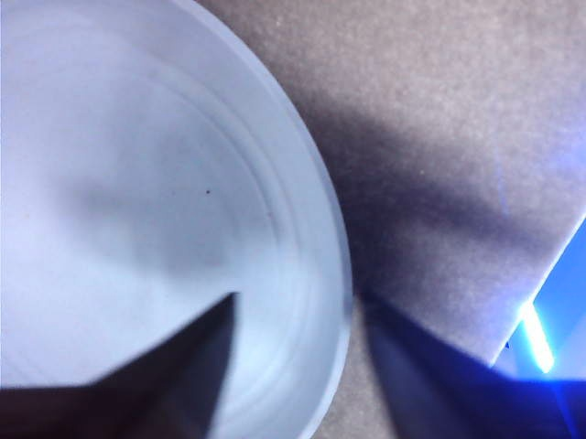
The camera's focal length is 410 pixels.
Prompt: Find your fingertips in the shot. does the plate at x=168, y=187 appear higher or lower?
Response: In the shot, the plate at x=168, y=187 appears higher than the fingertips.

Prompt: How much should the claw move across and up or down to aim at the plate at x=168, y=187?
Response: 1.9 inches to the left and 1.2 inches up should do it.

